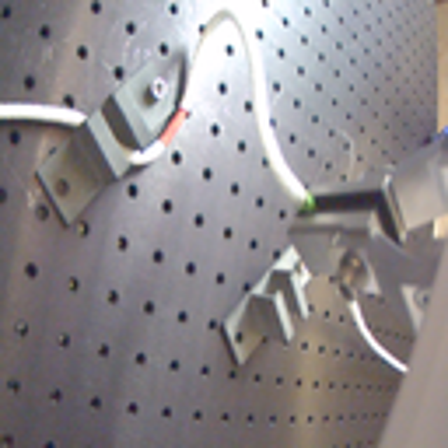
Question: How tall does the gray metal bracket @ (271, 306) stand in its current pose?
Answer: approx. 1.2 in

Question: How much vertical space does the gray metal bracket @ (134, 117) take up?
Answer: approx. 1.0 in

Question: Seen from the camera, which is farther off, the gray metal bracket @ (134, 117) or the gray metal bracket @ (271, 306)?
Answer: the gray metal bracket @ (271, 306)

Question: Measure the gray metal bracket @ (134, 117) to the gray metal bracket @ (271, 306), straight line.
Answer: approx. 5.3 in

